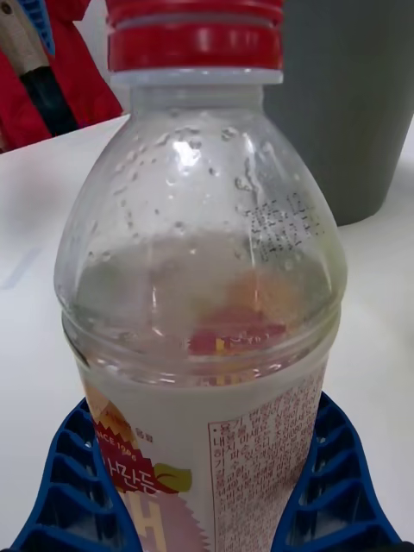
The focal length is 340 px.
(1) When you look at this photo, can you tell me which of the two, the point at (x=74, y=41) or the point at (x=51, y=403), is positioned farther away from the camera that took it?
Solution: the point at (x=74, y=41)
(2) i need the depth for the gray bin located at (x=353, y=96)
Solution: 0.285 m
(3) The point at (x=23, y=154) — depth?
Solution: 0.749 m
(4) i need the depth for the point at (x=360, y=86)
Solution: 0.279 m
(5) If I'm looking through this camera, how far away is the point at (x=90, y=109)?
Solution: 1.163 m
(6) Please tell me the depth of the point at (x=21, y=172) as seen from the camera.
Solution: 0.672 m
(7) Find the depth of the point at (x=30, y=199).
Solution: 0.575 m
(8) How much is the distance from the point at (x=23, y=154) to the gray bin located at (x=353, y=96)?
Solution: 0.714 m
